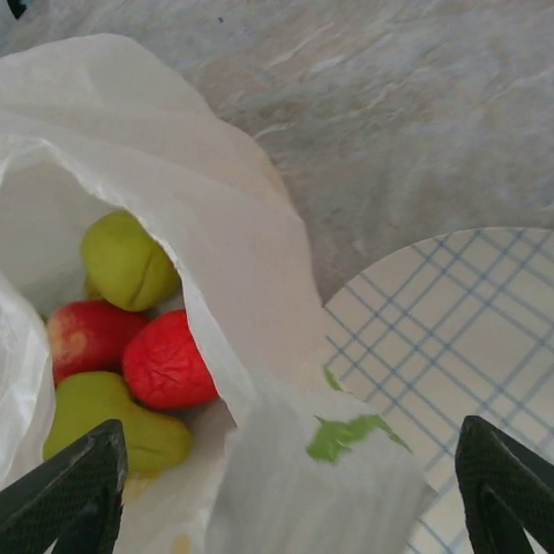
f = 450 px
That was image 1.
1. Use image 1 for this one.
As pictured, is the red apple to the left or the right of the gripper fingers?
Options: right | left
left
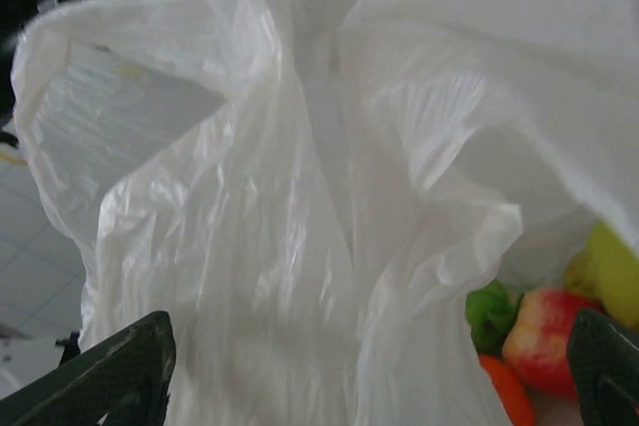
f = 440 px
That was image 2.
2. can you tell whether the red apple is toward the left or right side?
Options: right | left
right
